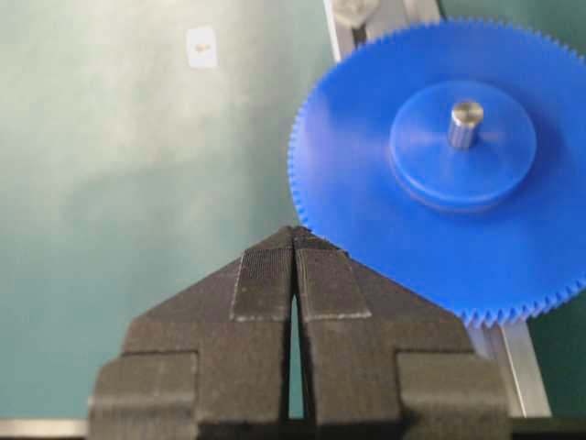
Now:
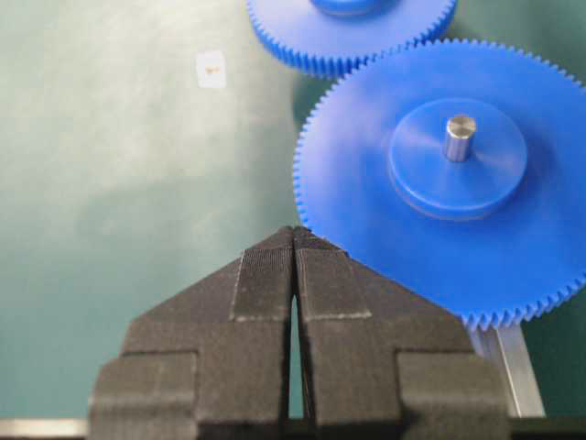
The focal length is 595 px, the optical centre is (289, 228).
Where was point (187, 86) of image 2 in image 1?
[176, 65]
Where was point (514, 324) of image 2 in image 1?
[520, 321]
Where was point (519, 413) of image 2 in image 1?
[524, 413]
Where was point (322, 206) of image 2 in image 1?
[319, 196]
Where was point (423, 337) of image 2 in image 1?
on the gripper
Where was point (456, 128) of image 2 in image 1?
[462, 115]
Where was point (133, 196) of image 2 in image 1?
[120, 182]
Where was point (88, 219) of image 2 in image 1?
[73, 206]
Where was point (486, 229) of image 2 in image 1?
[492, 221]
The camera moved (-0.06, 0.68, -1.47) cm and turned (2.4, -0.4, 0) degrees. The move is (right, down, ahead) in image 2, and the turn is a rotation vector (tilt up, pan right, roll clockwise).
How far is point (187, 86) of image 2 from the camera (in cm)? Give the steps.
In image 1: (176, 65)
Lens distortion: small
Corrected for the turn = (176, 65) rotated by (-2.4, 0.4, 0) degrees = (181, 92)
Parallax in x = 181 - 187 = -6 px, too small to triangulate
Depth ≈ 38.7 cm
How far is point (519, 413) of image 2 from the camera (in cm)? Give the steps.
In image 1: (524, 413)
Lens distortion: small
Corrected for the turn = (524, 413) rotated by (-2.4, 0.4, 0) degrees = (532, 441)
Parallax in y = 441 - 413 = 28 px
Pixels from centre = 441 - 228 = 213 px
Depth = (focal length · move down - pixels from centre · move ahead) / parallax = (595 · 0.68 - 213 · (-1.47)) / 28 = (404.6 - (-313.11)) / 28 = 717.71 / 28 = 25.6 cm
